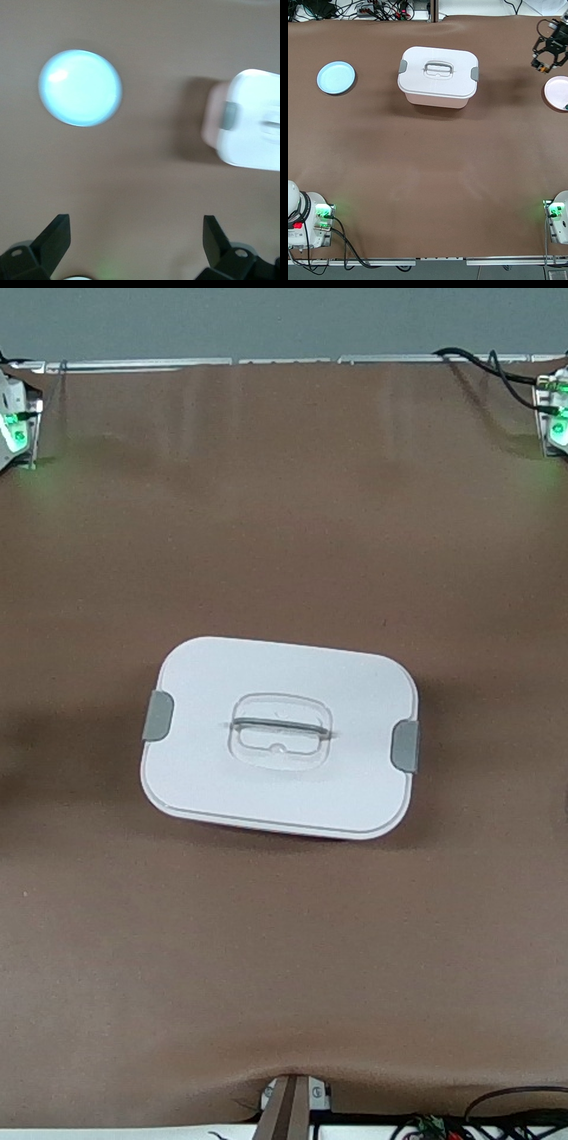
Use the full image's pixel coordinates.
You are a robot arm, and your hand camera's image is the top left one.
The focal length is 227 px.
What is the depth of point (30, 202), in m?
0.608
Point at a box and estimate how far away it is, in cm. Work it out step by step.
Position in the image: (270, 120)
Edges: (261, 168), (278, 74)
Size in the image = sqrt((278 - 261)^2 + (168 - 74)^2) = 96 px
True size ≈ 23.8 cm
Depth = focal length * true size / size in the image = 227 * 23.8 / 96 = 56.3 cm
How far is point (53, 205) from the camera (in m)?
0.626
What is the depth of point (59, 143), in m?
0.596
